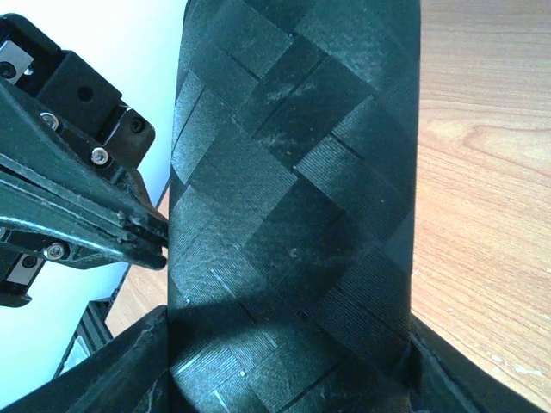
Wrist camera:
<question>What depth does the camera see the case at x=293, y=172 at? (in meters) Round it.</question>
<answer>0.07 m.</answer>
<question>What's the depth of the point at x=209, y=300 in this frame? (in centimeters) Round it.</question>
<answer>8 cm.</answer>
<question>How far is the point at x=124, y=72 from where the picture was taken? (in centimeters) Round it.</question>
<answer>55 cm.</answer>
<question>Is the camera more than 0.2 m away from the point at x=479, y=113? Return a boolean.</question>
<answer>True</answer>
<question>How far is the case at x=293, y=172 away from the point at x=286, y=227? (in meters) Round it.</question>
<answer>0.01 m.</answer>
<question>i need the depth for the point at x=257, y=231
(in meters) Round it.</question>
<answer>0.07 m.</answer>
